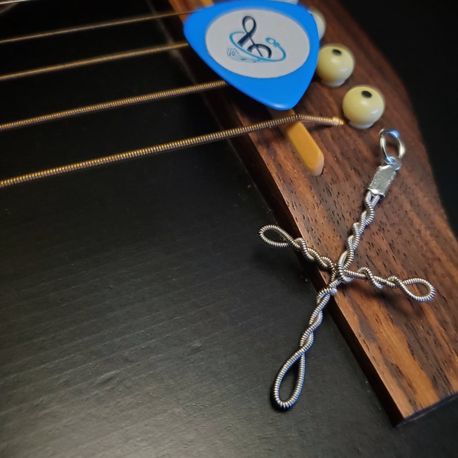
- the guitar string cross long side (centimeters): 4.7
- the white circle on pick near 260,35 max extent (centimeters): 1.9
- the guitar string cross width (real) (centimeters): 2.9
